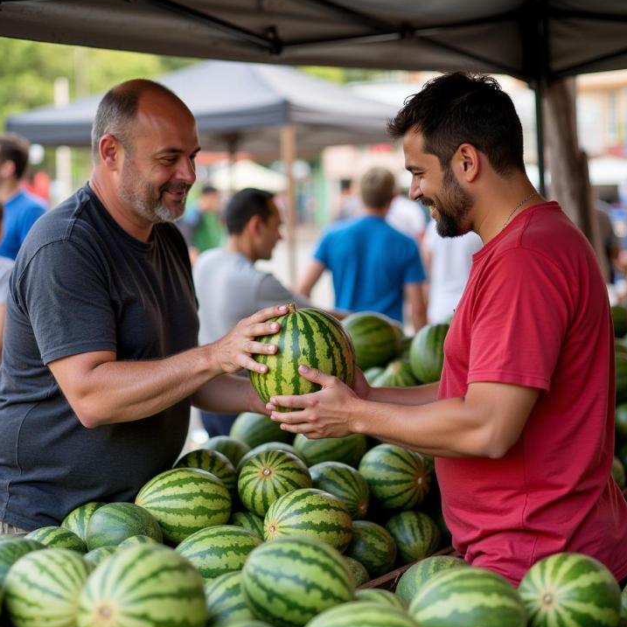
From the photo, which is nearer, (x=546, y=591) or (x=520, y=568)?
(x=546, y=591)

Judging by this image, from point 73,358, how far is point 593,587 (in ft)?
5.54

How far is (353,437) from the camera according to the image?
12.4 ft

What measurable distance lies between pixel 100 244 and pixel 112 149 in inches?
16.0

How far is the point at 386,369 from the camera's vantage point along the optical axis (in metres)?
4.56

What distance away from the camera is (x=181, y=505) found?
2941mm

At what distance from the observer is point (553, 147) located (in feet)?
22.8

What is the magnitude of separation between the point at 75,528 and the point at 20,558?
0.89 m

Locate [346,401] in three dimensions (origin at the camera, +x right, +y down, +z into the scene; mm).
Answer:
(98, 259, 2615)

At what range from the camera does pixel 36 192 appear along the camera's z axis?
18.4 metres

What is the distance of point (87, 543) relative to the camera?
2.77 meters

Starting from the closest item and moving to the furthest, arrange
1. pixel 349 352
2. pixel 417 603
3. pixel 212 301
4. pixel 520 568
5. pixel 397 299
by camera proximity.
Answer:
pixel 417 603 < pixel 520 568 < pixel 349 352 < pixel 212 301 < pixel 397 299

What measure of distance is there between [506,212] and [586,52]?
11.4 feet

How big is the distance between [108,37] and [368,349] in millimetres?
2022

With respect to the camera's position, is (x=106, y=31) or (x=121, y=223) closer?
(x=121, y=223)

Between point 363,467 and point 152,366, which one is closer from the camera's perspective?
point 152,366

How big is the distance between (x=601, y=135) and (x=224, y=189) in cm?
1998

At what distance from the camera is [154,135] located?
10.6 feet

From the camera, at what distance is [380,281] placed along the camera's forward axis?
746 centimetres

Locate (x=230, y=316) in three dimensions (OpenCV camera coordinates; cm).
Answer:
(-52, 2, 557)

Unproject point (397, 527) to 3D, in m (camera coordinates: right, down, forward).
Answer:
(0.31, 0.80, 3.35)

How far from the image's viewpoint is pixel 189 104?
32.6 ft

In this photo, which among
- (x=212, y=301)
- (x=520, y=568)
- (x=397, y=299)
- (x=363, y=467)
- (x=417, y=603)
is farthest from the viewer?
(x=397, y=299)
